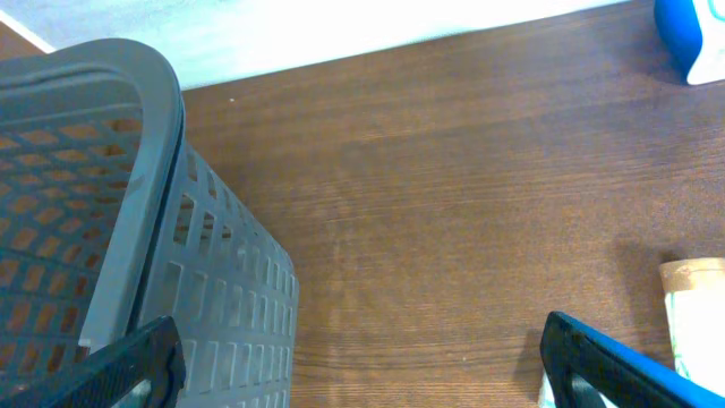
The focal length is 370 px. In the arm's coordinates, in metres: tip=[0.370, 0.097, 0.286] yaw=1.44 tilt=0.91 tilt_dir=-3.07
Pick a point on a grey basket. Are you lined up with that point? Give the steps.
Grey basket: pixel (134, 243)
Going straight down, the gripper lands at: (436, 362)
Offset right in the picture ≈ -0.094 m
Offset up in the picture ≈ 0.035 m
Picture right, in the arm's axes = (cos(yaw), sin(yaw)) = (cos(1.44), sin(1.44)) = (0.130, 0.991)
Picture up, in the arm's axes = (-sin(yaw), cos(yaw)) = (-0.991, 0.130)
Move = offset right × picture right + offset up × picture up = -0.094 × (0.130, 0.991) + 0.035 × (-0.991, 0.130) = (-0.047, -0.089) m
New position = tip + move = (0.370, 0.097) + (-0.047, -0.089) = (0.323, 0.008) m
Length of the move = √((-0.047)² + (-0.089)²) = 0.101 m
Lined up (within 0.02 m)? 0.101 ≥ 0.02, so no
